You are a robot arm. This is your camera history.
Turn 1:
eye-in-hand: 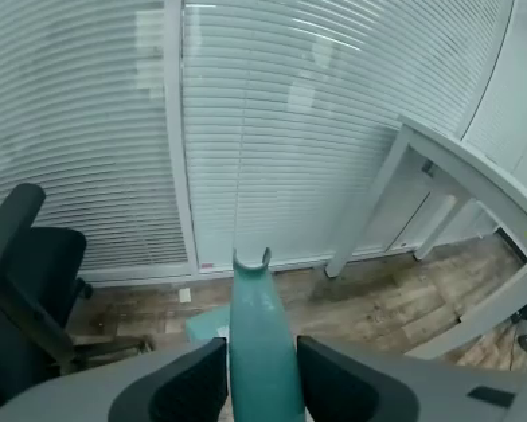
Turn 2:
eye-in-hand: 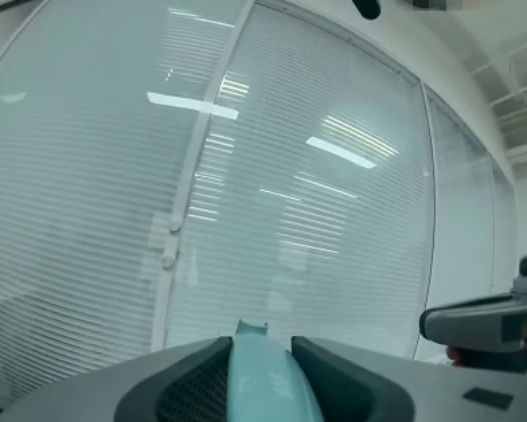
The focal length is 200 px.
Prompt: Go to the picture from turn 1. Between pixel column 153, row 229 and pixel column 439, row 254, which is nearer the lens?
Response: Pixel column 153, row 229

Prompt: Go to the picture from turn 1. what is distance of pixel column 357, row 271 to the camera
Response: 100.9 cm

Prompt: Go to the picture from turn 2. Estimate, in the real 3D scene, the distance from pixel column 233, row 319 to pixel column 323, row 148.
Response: 64.2 cm

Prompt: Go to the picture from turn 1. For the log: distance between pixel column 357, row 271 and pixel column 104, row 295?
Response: 124.7 cm

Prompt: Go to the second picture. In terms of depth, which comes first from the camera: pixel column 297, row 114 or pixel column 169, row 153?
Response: Pixel column 169, row 153

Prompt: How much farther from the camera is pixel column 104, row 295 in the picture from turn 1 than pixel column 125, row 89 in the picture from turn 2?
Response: 14.6 cm

